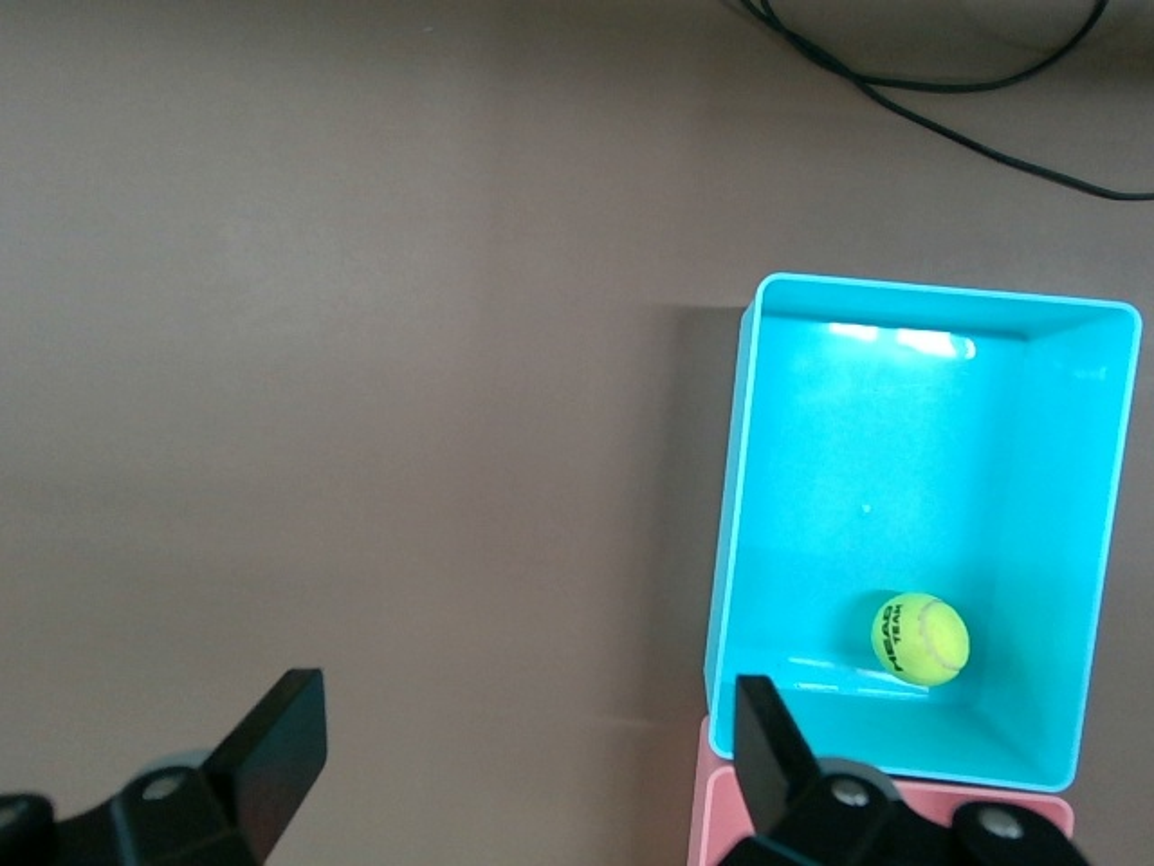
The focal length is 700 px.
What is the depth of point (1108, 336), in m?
0.416
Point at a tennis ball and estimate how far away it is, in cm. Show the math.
Position in the image: (922, 637)
Endpoints: (888, 671), (951, 608)
Size in pixels = sqrt((951 - 888)^2 + (671 - 608)^2) = 89 px
Physical size ≈ 6.3 cm
Distance from the camera = focal length * physical size / size in pixels = 700 * 6.3 / 89 = 49.6 cm
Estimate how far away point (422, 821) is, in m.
0.575
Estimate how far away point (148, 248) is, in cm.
55.5
